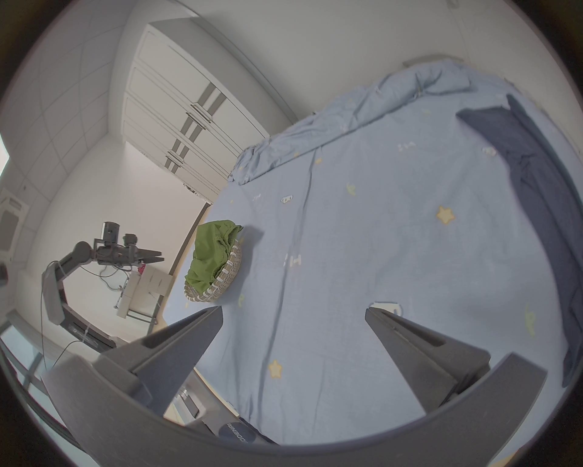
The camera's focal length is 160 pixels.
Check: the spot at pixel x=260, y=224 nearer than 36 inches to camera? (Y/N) Y
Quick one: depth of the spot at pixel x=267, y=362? roughly 10.6 inches
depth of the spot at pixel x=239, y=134 roughly 47.7 inches
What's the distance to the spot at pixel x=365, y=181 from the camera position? roughly 14.4 inches
